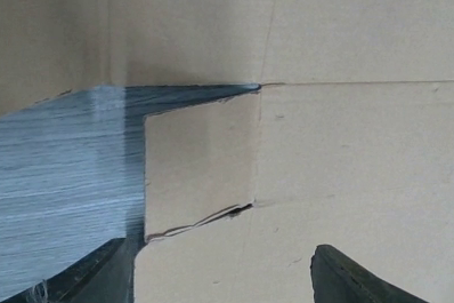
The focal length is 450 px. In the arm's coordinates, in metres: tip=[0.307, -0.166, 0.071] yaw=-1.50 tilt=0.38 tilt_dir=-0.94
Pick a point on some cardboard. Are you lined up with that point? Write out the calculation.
Cardboard: at (21, 12)
Where the gripper would land: (173, 150)
Offset right in the image ~ -0.047 m
Offset up in the image ~ 0.063 m
Image right, in the arm's axes = (cos(yaw), sin(yaw)) = (cos(-1.50), sin(-1.50)) = (0.071, -0.997)
Image up, in the arm's axes = (-sin(yaw), cos(yaw)) = (0.997, 0.071)
Move = offset right * image right + offset up * image up = -0.047 * (0.071, -0.997) + 0.063 * (0.997, 0.071) = (0.059, 0.051) m
Target = tip + move = (0.307, -0.166) + (0.059, 0.051) = (0.366, -0.115) m
Distance to move = sqrt(0.059**2 + 0.051**2) = 0.078 m
Lined up (within 0.02 m)? 0.078 >= 0.02, so no
